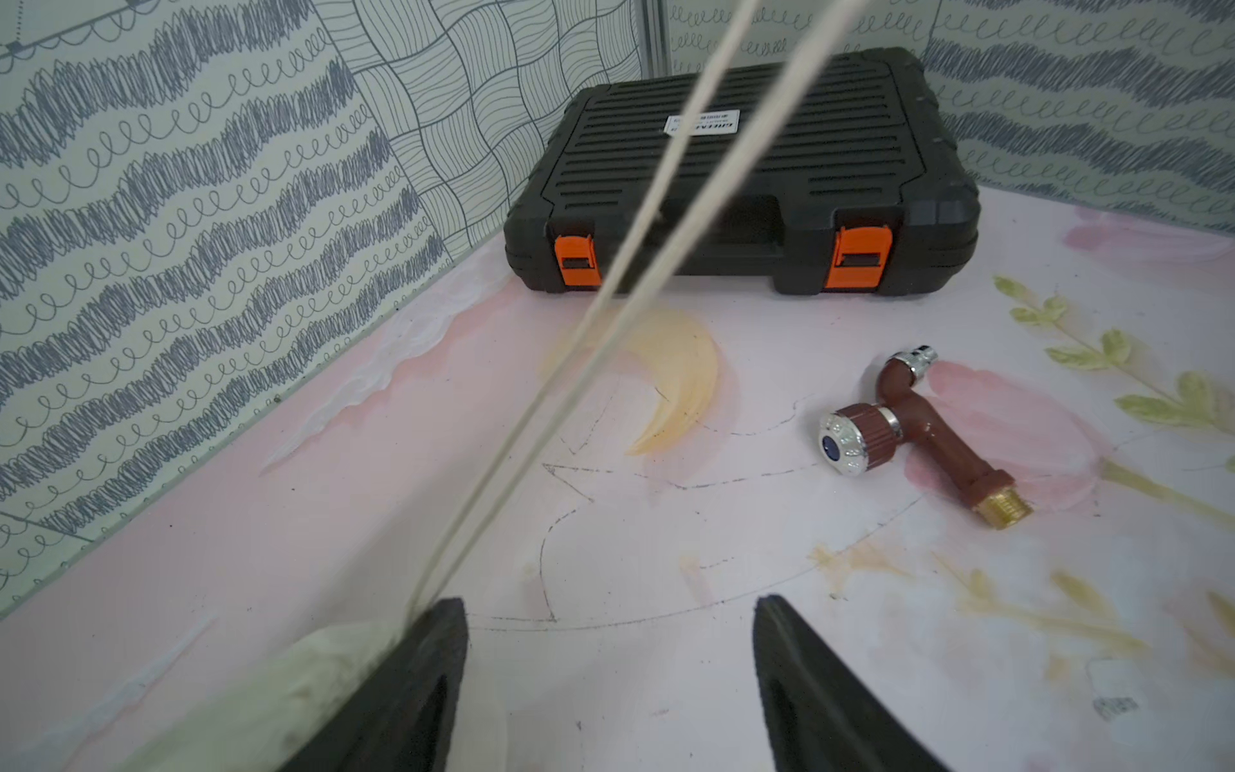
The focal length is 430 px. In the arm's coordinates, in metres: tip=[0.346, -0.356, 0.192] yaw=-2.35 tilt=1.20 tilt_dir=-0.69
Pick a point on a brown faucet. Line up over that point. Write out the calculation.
Brown faucet: pixel (922, 435)
Where the gripper would land: (690, 711)
Offset right in the image ≈ 0.158 m
Offset up in the image ≈ 0.123 m
Image right, in the arm's axes = (cos(yaw), sin(yaw)) = (cos(-2.35), sin(-2.35)) = (-0.703, -0.711)
Image up, in the arm's axes = (-sin(yaw), cos(yaw)) = (0.711, -0.703)
Move = offset right × image right + offset up × image up = 0.158 × (-0.703, -0.711) + 0.123 × (0.711, -0.703) = (-0.024, -0.199) m
New position = tip + move = (0.346, -0.356) + (-0.024, -0.199) = (0.322, -0.555) m
Distance to move = √((-0.024)² + (-0.199)²) = 0.200 m
Lined up to begin with (within 0.02 m)? 0.200 ≥ 0.02, so no
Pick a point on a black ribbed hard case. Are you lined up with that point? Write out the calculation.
Black ribbed hard case: pixel (824, 145)
Where the gripper would land: (690, 711)
Offset right in the image ≈ 0.164 m
Offset up in the image ≈ 0.348 m
Image right, in the arm's axes = (cos(yaw), sin(yaw)) = (cos(-2.35), sin(-2.35)) = (-0.703, -0.711)
Image up, in the arm's axes = (-sin(yaw), cos(yaw)) = (0.711, -0.703)
Move = offset right × image right + offset up × image up = 0.164 × (-0.703, -0.711) + 0.348 × (0.711, -0.703) = (0.132, -0.361) m
New position = tip + move = (0.346, -0.356) + (0.132, -0.361) = (0.478, -0.717) m
Distance to move = √(0.132² + (-0.361)²) = 0.384 m
Lined up (within 0.02 m)? 0.384 ≥ 0.02, so no
